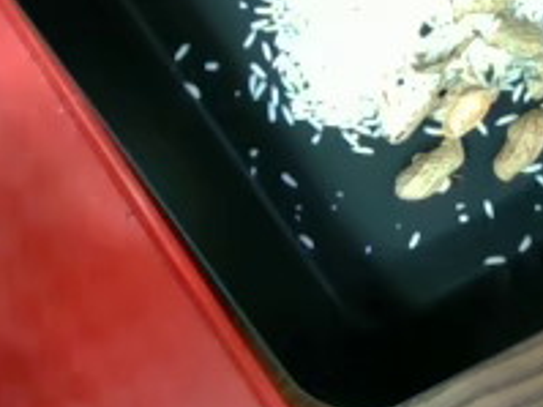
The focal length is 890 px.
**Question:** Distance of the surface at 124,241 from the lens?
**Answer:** That's 31.6 cm.

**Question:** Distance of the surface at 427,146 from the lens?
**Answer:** That's 27.6 cm.

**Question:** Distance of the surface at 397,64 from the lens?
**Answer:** That's 26.4 cm.

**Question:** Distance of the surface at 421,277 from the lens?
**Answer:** That's 29.2 cm.

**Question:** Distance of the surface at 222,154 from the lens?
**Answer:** That's 29.2 cm.

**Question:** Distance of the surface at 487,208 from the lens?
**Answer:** That's 27.8 cm.

